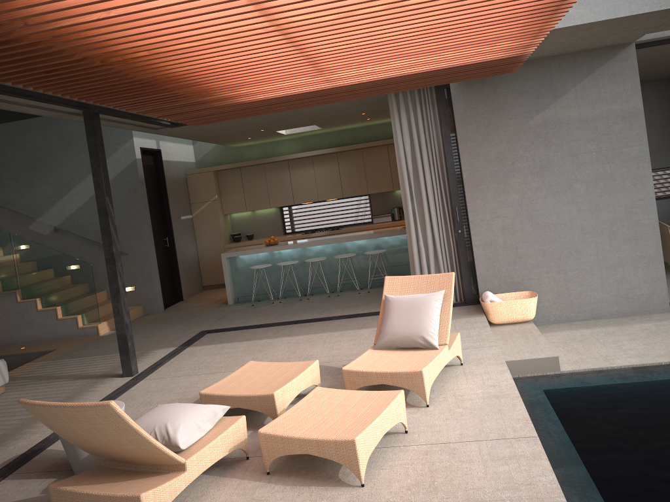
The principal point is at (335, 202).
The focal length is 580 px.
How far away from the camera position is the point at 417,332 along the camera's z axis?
4.96 meters

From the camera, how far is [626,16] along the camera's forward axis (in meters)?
5.49

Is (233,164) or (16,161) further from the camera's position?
(233,164)

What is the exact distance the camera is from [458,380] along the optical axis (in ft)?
15.9

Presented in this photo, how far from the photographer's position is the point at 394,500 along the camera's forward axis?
3156mm

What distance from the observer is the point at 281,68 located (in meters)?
4.79

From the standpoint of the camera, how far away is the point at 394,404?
3828 mm

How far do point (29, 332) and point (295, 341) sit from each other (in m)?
4.85

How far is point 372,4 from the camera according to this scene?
344cm

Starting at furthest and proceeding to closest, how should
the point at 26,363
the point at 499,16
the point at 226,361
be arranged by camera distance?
1. the point at 26,363
2. the point at 226,361
3. the point at 499,16

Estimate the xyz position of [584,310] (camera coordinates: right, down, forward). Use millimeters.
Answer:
(3062, 1330, 7094)

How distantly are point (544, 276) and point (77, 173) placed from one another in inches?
317

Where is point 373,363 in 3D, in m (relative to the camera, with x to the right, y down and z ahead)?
(0.32, 1.32, 4.73)

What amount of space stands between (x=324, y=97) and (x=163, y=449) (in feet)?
14.1

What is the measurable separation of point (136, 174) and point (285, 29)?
7323mm

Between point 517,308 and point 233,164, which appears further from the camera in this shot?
point 233,164

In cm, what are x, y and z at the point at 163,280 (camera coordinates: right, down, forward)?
(-323, 146, 1086)

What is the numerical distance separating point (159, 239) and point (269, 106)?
17.7ft

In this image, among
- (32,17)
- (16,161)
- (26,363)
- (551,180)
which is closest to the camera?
(32,17)

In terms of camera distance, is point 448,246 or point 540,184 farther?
point 448,246

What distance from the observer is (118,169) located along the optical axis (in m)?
10.3

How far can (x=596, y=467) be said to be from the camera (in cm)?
377

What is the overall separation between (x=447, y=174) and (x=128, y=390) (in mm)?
4657
